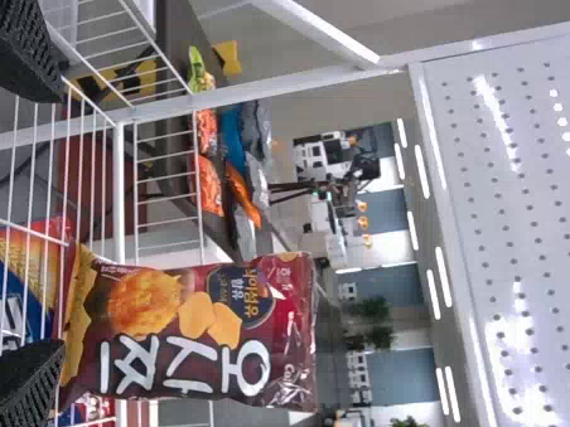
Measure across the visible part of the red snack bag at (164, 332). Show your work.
Actual size ≈ 22.9 cm
Opposite edges: (71, 332), (313, 332)
Size in the image = 313 − 71 = 242 px
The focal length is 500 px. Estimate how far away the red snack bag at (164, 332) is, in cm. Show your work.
Depth = focal length × actual size ÷ size in the image = 500 × 22.9 ÷ 242 = 47.3 cm
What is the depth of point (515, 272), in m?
0.443
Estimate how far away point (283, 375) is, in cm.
47.1
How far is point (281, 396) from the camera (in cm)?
46.7
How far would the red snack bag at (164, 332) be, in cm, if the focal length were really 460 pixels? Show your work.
Depth = focal length × actual size ÷ size in the image = 460 × 22.9 ÷ 242 = 43.5 cm
